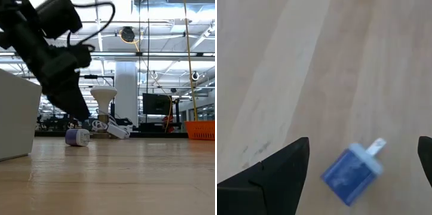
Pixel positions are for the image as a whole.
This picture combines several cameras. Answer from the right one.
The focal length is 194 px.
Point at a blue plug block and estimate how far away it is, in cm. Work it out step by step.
Pixel: (351, 169)
Edge pixels: (343, 151), (373, 179)
Apparent span = sqrt((373 - 343)**2 + (179 - 151)**2) = 41 px
Actual span ~ 2.6 cm
Depth = focal length * actual span / apparent span = 194 * 2.6 / 41 = 12.3 cm
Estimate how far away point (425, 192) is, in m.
0.152
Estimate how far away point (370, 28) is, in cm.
20.4
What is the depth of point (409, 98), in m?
0.178
